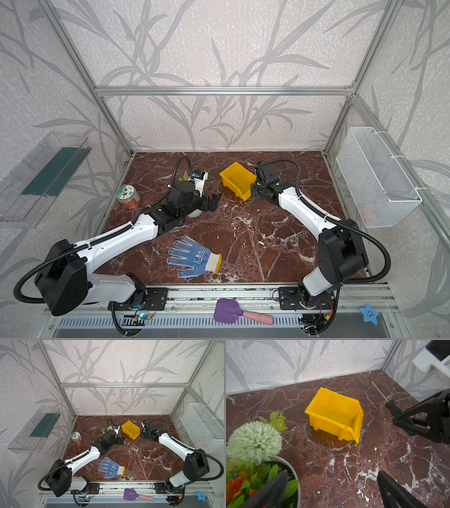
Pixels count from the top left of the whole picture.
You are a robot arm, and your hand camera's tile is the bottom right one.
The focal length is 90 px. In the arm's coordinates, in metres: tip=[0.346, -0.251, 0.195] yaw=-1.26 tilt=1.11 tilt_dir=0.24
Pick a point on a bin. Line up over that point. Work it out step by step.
Bin: pixel (335, 415)
Going straight down, the gripper lands at: (321, 489)
Offset right in the image ≈ 0.038 m
Offset up in the image ≈ 0.227 m
Image right, in the arm's axes = (cos(yaw), sin(yaw)) = (cos(-1.26), sin(-1.26)) = (0.306, -0.952)
Image up, in the arm's axes = (-sin(yaw), cos(yaw)) = (0.952, 0.306)
Move = offset right * image right + offset up * image up = 0.038 * (0.306, -0.952) + 0.227 * (0.952, 0.306) = (0.228, 0.033) m
New position = tip + move = (0.346, -0.251) + (0.228, 0.033) = (0.574, -0.218) m
Distance to move = sqrt(0.228^2 + 0.033^2) = 0.230 m
Lined up before the move (within 0.02 m)? 0.230 >= 0.02, so no
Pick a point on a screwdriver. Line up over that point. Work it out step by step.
Screwdriver: pixel (392, 407)
Going straight down, the gripper lands at: (321, 489)
Offset right in the image ≈ 0.144 m
Offset up in the image ≈ 0.139 m
Image right, in the arm's axes = (cos(yaw), sin(yaw)) = (cos(-1.26), sin(-1.26)) = (0.306, -0.952)
Image up, in the arm's axes = (-sin(yaw), cos(yaw)) = (0.952, 0.306)
Move = offset right * image right + offset up * image up = 0.144 * (0.306, -0.952) + 0.139 * (0.952, 0.306) = (0.176, -0.095) m
New position = tip + move = (0.346, -0.251) + (0.176, -0.095) = (0.522, -0.346) m
Distance to move = sqrt(0.176^2 + (-0.095)^2) = 0.200 m
Lined up before the move (within 0.02 m)? 0.200 >= 0.02, so no
